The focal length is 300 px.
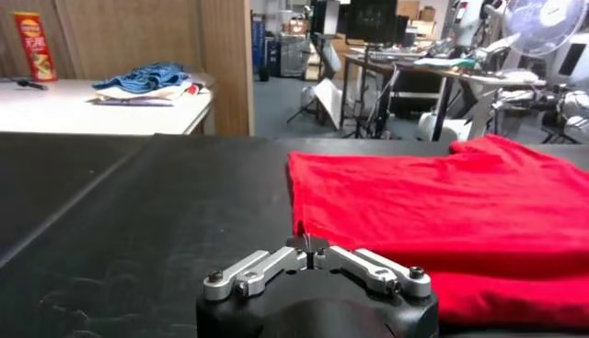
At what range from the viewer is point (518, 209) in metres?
0.38

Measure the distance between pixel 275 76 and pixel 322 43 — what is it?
2775 millimetres

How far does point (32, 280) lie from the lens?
255mm

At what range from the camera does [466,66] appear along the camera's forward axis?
1714mm

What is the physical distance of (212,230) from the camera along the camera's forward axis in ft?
1.07

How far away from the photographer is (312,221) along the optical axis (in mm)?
334

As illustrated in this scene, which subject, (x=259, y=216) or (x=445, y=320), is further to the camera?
(x=259, y=216)

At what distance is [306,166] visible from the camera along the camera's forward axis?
18.11 inches

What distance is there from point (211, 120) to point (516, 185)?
0.95m

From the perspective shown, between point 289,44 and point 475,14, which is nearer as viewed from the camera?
point 475,14

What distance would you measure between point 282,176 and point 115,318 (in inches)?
10.57

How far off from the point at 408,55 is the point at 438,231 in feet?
9.40

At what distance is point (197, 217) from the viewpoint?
13.64 inches

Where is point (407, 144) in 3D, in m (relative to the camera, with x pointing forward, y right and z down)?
(0.592, 0.220, -0.050)

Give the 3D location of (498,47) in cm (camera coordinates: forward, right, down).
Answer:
(222.8, 151.3, -91.5)

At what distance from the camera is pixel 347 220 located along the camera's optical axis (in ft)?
1.12

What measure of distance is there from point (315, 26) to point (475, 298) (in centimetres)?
300.6

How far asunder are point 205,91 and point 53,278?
788 mm

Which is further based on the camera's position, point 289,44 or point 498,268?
point 289,44

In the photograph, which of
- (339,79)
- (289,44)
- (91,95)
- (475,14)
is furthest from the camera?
(289,44)

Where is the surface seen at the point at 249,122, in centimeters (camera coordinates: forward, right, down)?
(101.3, -15.1, -15.9)

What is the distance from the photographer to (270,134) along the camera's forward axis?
3018mm

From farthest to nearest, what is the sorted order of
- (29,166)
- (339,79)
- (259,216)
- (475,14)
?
1. (339,79)
2. (475,14)
3. (29,166)
4. (259,216)
